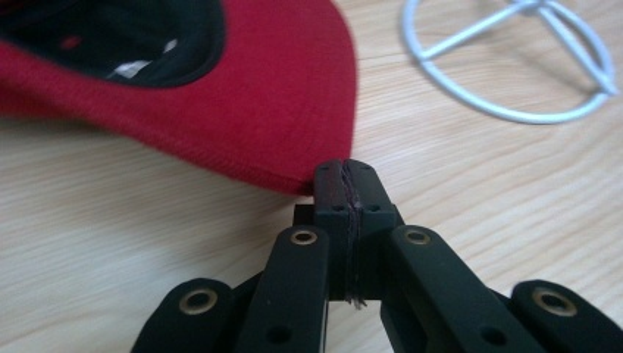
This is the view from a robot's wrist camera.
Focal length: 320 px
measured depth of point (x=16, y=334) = 0.114 m.
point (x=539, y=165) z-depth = 0.170 m.
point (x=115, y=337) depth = 0.116 m.
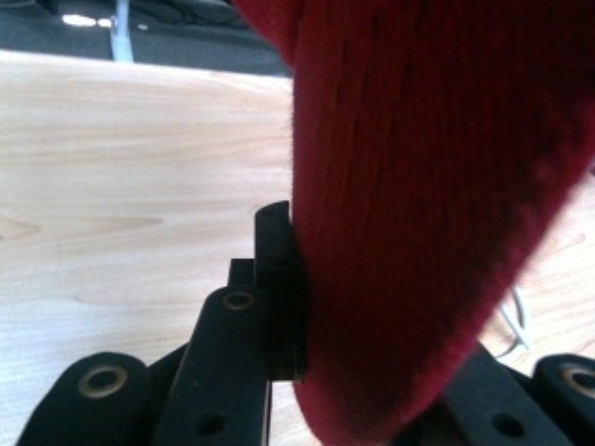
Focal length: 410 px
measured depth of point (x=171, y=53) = 1.547 m.
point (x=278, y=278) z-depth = 0.085 m.
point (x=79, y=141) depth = 0.280 m.
